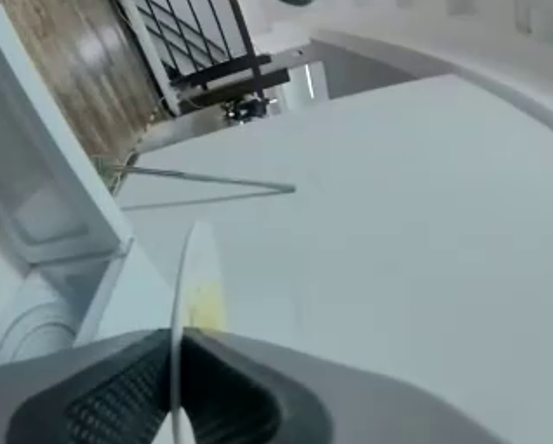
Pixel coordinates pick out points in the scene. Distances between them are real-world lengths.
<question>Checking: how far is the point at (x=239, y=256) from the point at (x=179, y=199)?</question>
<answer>17.0 in</answer>
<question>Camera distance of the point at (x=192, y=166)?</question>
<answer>47.5 in</answer>
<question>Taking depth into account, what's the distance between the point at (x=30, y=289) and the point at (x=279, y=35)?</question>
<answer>194.4 in</answer>
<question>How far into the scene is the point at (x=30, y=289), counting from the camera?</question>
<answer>12.1 in</answer>
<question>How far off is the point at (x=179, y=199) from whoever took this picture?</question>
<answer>39.8 in</answer>
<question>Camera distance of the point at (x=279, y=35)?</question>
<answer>156.3 in</answer>
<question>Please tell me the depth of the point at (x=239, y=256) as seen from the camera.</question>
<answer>29.3 in</answer>
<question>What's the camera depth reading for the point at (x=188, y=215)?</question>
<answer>36.5 in</answer>
